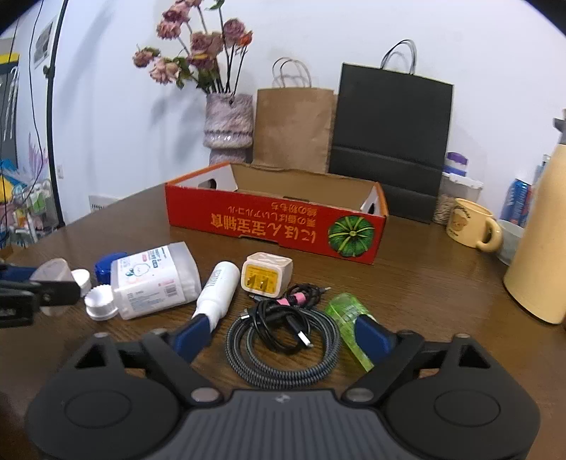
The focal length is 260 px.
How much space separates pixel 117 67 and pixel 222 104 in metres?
0.685

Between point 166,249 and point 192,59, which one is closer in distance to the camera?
point 166,249

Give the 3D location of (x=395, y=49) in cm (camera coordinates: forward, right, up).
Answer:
(46.3, 27.8, 51.6)

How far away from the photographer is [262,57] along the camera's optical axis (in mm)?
577

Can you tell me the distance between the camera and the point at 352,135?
0.512 m

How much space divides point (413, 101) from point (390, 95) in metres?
0.051

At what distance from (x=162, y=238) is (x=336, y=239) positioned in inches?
9.88

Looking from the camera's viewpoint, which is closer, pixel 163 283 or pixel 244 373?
pixel 244 373

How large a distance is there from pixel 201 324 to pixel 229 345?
7.8 cm

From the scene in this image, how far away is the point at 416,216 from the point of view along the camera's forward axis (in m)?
0.528

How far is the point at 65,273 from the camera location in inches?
6.04

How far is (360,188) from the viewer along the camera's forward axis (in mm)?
506

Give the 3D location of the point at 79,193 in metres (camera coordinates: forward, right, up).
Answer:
(1.101, -1.141, 0.345)

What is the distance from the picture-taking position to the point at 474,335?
0.727 ft

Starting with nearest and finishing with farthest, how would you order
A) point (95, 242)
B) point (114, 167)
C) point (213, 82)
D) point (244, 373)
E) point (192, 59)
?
point (244, 373) → point (95, 242) → point (192, 59) → point (213, 82) → point (114, 167)

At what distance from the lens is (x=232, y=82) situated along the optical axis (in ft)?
2.072

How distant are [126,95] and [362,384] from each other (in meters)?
1.160

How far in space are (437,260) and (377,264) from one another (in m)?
0.121

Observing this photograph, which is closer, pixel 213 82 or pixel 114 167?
pixel 213 82

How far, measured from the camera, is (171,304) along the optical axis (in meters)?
0.224

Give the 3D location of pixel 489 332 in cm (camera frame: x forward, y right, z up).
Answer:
(22.5, 23.6, -8.9)

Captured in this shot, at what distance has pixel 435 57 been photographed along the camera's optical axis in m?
0.432

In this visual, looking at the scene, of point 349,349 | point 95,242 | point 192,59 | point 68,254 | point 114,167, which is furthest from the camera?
point 114,167
